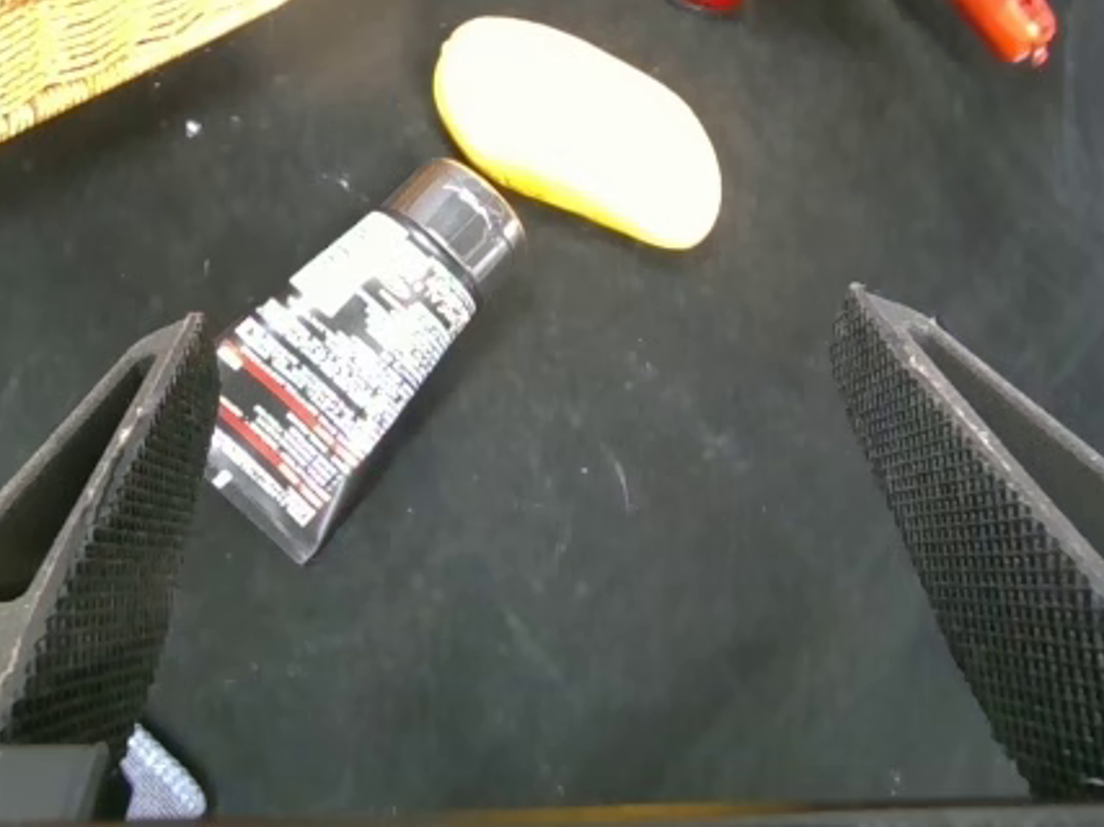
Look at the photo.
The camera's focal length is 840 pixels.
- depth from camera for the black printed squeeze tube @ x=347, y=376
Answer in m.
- 0.262 metres
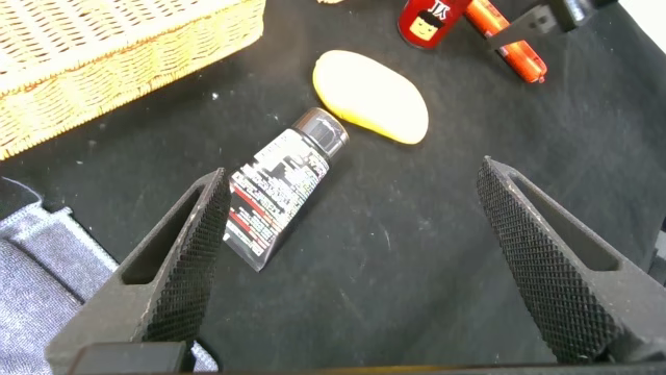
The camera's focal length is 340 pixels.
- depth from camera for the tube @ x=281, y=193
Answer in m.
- 0.261 metres
